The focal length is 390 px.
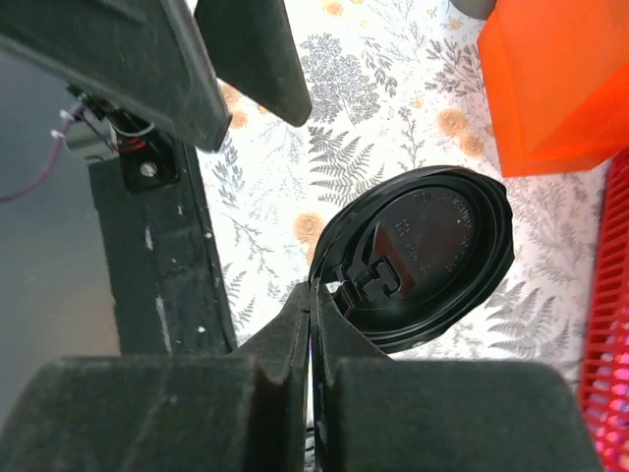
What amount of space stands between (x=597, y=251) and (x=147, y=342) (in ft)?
1.80

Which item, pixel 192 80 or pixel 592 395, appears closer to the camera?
pixel 192 80

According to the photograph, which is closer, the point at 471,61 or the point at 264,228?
the point at 264,228

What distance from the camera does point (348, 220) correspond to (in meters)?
0.15

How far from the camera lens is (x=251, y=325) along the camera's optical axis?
1.465 feet

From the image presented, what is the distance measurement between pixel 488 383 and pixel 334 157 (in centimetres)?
47.9

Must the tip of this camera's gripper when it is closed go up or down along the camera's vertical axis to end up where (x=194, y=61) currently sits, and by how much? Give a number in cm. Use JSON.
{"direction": "up", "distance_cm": 6.7}

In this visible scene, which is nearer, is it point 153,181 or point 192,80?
point 192,80

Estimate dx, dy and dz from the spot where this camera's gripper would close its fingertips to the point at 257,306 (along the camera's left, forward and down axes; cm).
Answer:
(6.6, 30.3, 5.8)

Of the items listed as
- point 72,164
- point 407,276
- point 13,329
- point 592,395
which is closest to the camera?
point 407,276

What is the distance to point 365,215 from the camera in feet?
0.49

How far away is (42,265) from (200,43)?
18.84 inches

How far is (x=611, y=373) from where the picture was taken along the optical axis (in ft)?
1.22

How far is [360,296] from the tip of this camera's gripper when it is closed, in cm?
2.8

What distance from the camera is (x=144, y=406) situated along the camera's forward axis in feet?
0.10

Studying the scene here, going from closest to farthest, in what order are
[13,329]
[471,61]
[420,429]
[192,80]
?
[420,429]
[192,80]
[13,329]
[471,61]

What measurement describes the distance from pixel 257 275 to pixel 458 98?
355 millimetres

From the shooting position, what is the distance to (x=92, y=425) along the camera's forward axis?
3.1 centimetres

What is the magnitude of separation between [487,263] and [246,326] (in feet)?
1.08

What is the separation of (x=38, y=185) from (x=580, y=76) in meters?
0.61

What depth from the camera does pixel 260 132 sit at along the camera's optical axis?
0.51 m

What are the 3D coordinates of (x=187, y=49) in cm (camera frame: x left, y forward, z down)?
(3.4, 10.1, -5.0)

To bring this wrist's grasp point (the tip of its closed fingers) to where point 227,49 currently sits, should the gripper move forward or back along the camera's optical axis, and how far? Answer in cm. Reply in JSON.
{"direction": "forward", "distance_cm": 4.2}

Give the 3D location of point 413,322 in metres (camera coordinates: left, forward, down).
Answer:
(-0.045, 0.176, 0.037)

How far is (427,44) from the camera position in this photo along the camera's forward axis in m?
0.54

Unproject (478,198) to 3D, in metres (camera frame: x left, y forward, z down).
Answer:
(-0.067, 0.158, -0.017)

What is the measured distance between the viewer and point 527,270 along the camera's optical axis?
18.15 inches
